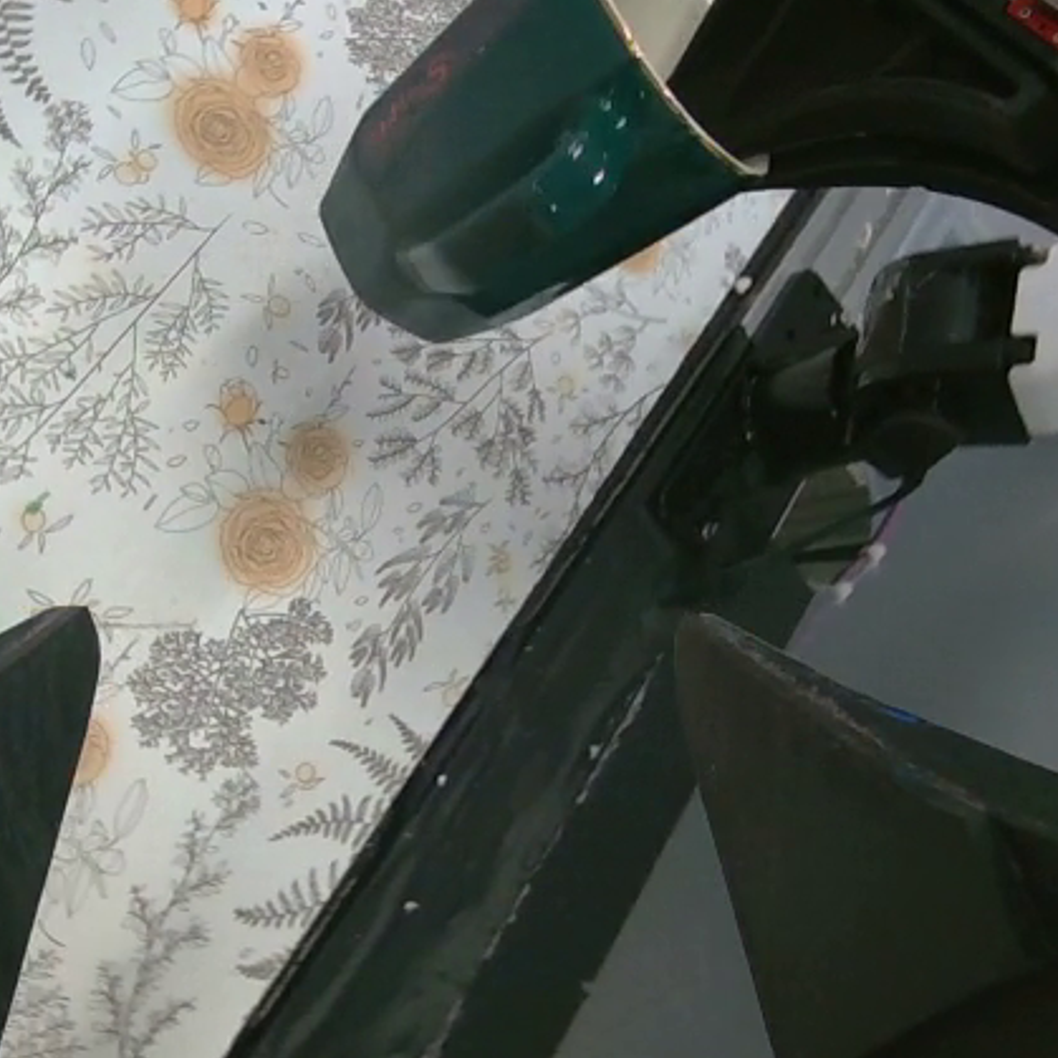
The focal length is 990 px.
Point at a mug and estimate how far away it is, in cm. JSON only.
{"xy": [531, 152], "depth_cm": 24.0}
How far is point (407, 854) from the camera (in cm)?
40.1
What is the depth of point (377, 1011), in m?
0.385
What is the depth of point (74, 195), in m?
0.372
